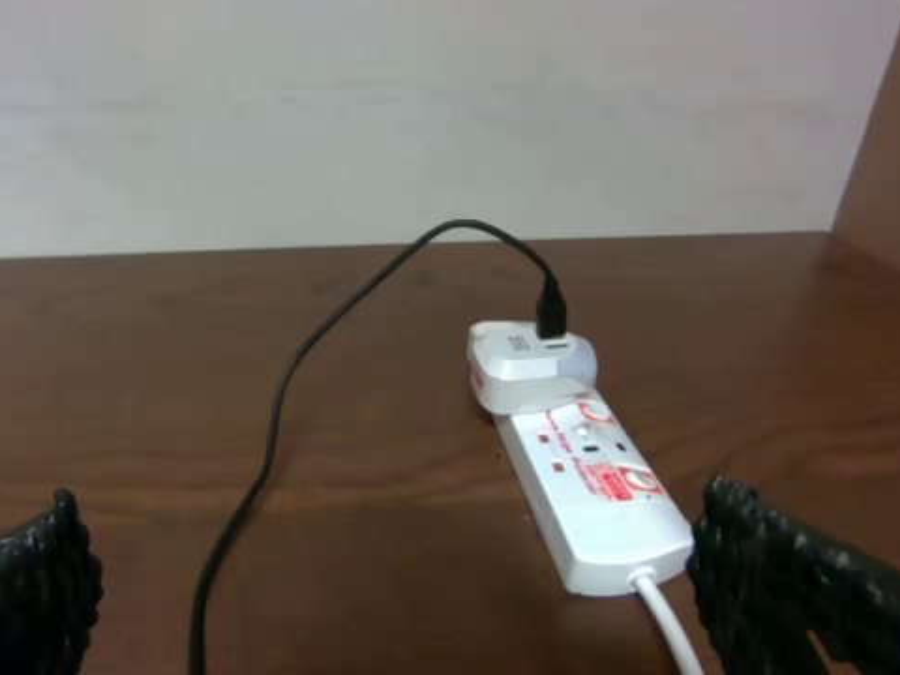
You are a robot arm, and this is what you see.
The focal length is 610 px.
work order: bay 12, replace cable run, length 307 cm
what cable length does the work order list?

307 cm

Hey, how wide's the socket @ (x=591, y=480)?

about 2.6 inches

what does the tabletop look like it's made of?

dark brown wood

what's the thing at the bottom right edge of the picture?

a shiny black gripper finger

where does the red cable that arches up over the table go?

that arching cable is black, not red, and it goes into the white adapter.

